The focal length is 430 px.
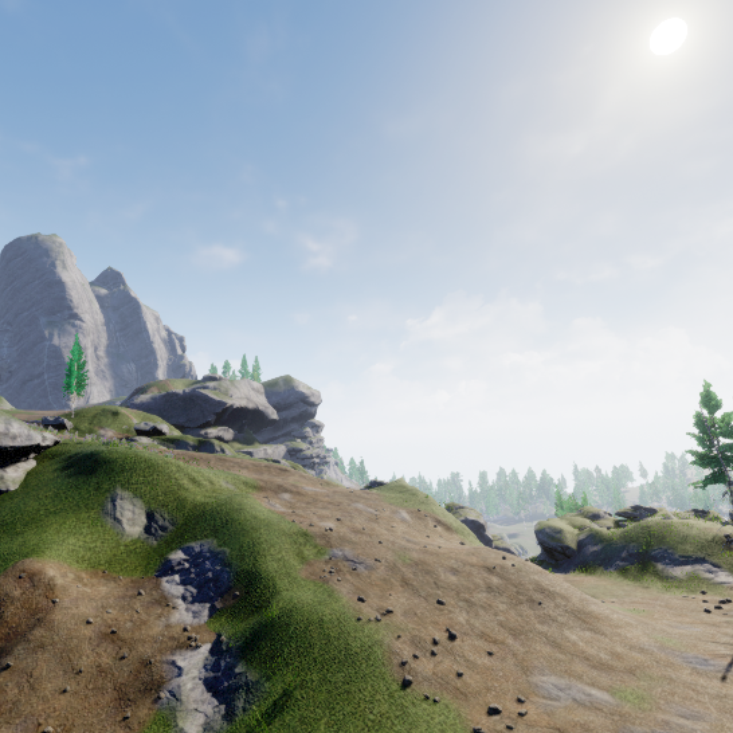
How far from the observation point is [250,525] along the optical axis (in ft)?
73.1

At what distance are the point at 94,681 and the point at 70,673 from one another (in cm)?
86

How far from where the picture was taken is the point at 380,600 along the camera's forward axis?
659 inches

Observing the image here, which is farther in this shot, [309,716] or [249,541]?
[249,541]

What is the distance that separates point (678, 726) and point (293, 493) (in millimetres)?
23197

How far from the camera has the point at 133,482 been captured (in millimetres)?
25253

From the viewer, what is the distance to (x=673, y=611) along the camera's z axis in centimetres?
2050

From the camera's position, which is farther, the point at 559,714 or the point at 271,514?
the point at 271,514

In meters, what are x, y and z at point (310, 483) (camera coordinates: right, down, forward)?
(-4.55, 9.33, 33.81)

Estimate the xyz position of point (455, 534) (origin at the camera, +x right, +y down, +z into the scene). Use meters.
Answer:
(5.30, 10.35, 26.90)

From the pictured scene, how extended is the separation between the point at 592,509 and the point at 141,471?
133ft

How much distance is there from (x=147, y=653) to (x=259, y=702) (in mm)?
5310

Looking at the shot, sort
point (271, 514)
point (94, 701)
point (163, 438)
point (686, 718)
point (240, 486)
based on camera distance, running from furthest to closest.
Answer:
point (163, 438) > point (240, 486) > point (271, 514) > point (94, 701) > point (686, 718)

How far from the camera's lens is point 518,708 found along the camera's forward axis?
1194 cm

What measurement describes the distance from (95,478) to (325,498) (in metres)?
14.3

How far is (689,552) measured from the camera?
2622 cm

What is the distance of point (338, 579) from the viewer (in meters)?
18.0

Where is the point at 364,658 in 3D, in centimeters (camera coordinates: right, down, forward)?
(-14, 907, 1354)

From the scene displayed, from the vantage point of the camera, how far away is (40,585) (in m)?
16.9

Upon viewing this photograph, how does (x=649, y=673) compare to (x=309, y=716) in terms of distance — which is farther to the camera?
(x=649, y=673)

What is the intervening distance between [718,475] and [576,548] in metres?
15.0

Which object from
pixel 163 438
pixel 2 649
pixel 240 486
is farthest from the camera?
pixel 163 438

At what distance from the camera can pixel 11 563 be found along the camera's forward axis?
17.7 meters
